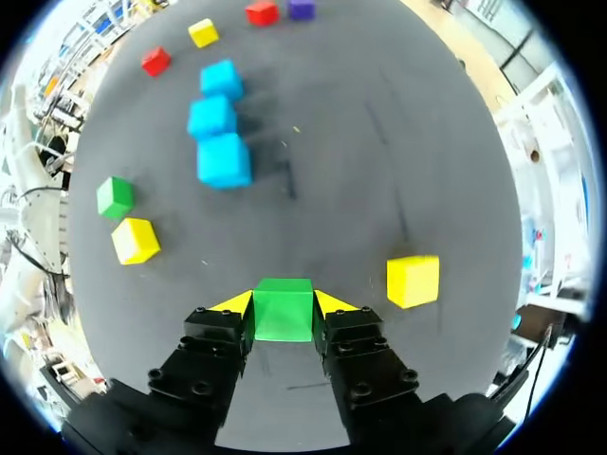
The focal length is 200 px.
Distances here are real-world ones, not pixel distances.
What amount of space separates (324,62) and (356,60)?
3.6 cm

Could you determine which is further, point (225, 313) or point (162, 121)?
point (162, 121)

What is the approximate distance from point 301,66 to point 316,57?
0.079 feet

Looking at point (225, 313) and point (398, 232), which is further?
point (398, 232)

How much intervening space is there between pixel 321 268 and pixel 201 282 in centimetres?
9.8

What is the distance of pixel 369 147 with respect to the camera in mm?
147

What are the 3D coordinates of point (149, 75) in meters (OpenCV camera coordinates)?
(-0.207, -0.214, 0.180)

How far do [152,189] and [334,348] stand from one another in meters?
0.20

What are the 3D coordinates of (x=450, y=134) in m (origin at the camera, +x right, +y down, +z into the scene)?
(0.166, -0.089, 0.142)

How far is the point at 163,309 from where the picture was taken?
0.15m

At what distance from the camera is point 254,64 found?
0.16 metres

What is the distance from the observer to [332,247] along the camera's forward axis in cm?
14.4

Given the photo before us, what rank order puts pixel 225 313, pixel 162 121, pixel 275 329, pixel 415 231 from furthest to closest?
pixel 162 121
pixel 415 231
pixel 275 329
pixel 225 313

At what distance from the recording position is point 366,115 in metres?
0.15

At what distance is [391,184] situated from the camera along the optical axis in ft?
0.47

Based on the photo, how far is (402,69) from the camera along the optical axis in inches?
5.94

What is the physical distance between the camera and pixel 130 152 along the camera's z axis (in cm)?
16.7
